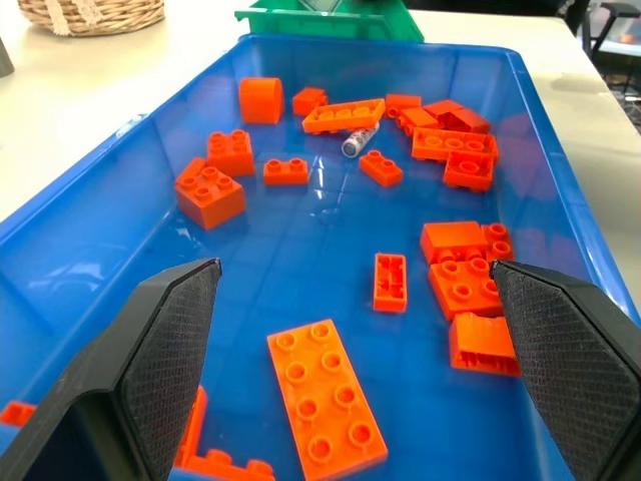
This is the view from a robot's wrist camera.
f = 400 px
Of the two, the spot at pixel (550, 79) and the spot at pixel (144, 405), which one is farther back?
[a] the spot at pixel (550, 79) [b] the spot at pixel (144, 405)
Answer: a
Of the two, the spot at pixel (192, 358) and the spot at pixel (460, 265), which one is farther back?
[a] the spot at pixel (192, 358) [b] the spot at pixel (460, 265)
Answer: b
Of the two, the spot at pixel (297, 66) and the spot at pixel (136, 247), which one is farther back?
[a] the spot at pixel (136, 247) [b] the spot at pixel (297, 66)
Answer: b
Estimate the camera's range to the spot at pixel (333, 143).
[a] 13.0 cm [b] 20.2 cm [c] 31.3 cm [d] 8.4 cm
Answer: c
What is the Euclidean distance between the spot at pixel (333, 143) and the spot at pixel (136, 247)?
[a] 11.6 cm [b] 16.6 cm
Answer: b
how far away is the spot at pixel (192, 358) from the spot at pixel (460, 265)
[a] 10.2 cm [b] 6.7 cm [c] 15.8 cm
Answer: c
Based on this photo, what's the distance between the spot at pixel (144, 405) and the spot at pixel (550, 79)?
[a] 26.6 cm [b] 13.7 cm [c] 99.8 cm [d] 51.5 cm
Answer: d
